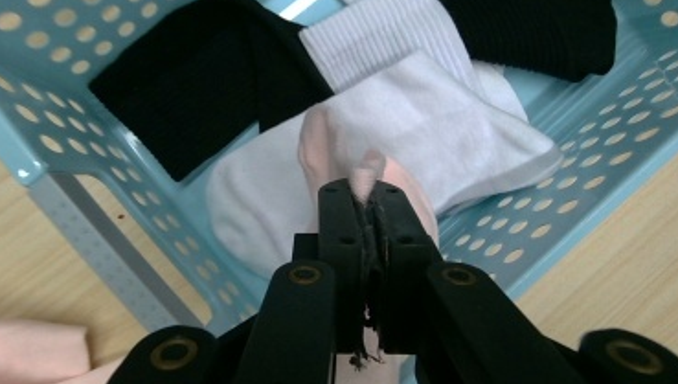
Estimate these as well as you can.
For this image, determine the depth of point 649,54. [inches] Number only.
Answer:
9.3
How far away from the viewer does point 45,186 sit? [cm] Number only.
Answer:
13.5
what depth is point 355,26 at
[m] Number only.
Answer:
0.206
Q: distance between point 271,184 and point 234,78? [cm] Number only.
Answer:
6.2
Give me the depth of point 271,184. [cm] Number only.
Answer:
20.4
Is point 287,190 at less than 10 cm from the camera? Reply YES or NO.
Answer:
NO.
